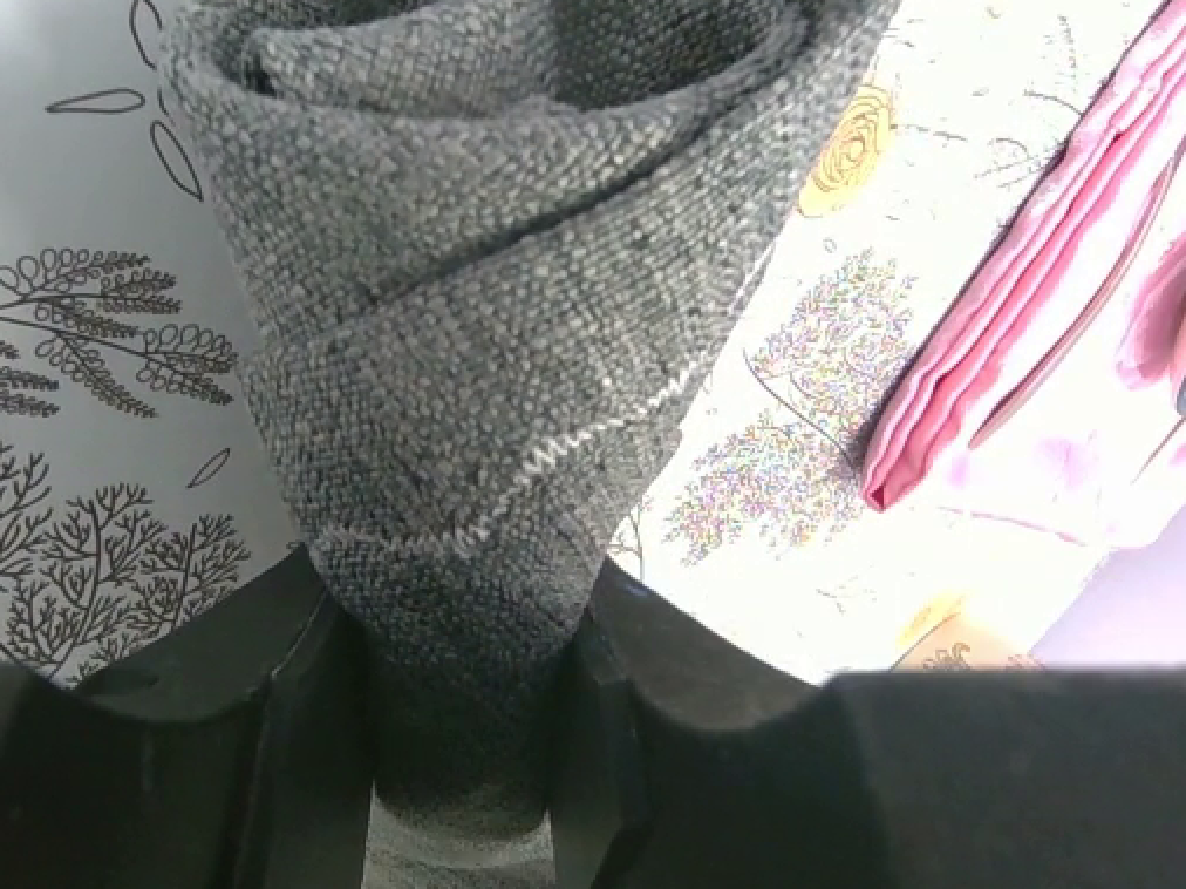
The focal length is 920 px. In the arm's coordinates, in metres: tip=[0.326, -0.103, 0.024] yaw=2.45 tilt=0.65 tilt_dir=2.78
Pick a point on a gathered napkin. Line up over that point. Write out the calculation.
Gathered napkin: at (491, 214)
Going straight down, the gripper lands at: (425, 479)
Gap right in the image: about -0.021 m (measured parallel to the ground, though from here the point appears right of the landing spot)
Gap up in the image: about 0.075 m
Image right, in the arm's axes = (cos(yaw), sin(yaw)) = (cos(2.45), sin(2.45)) = (-0.770, 0.638)
Image up, in the arm's axes = (-sin(yaw), cos(yaw)) = (-0.638, -0.770)
Move = gap right * image right + gap up * image up = -0.021 * (-0.770, 0.638) + 0.075 * (-0.638, -0.770) = (-0.032, -0.071) m
Goal = tip + move = (0.326, -0.103) + (-0.032, -0.071) = (0.294, -0.174) m
Length of the move = sqrt((-0.032)^2 + (-0.071)^2) = 0.078 m
Already lined up (within 0.02 m)? 0.078 >= 0.02, so no
